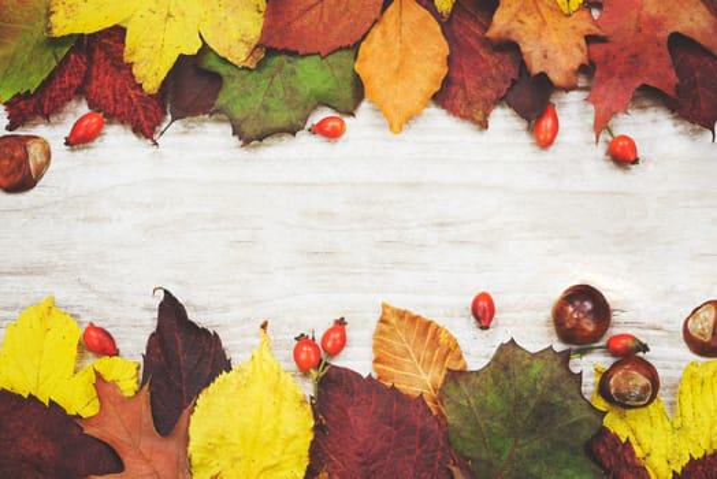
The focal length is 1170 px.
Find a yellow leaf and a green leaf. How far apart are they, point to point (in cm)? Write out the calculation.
Yellow leaf: pixel (415, 355), depth ≈ 60.5 cm
Green leaf: pixel (283, 91), depth ≈ 61.4 cm
Difference across the image ≈ 15.3 cm
Depth difference = 61.4 − 60.5 = 0.9 cm
Total distance = √(difference across the image² + depth difference²) = √(15.3² + 0.9²) = 15.3 cm
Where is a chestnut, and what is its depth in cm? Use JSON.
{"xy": [630, 382], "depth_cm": 59.2}
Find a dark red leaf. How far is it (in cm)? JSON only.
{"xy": [179, 363], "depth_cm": 59.9}
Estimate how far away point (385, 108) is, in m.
0.612
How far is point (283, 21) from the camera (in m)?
0.607
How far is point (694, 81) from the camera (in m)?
0.614
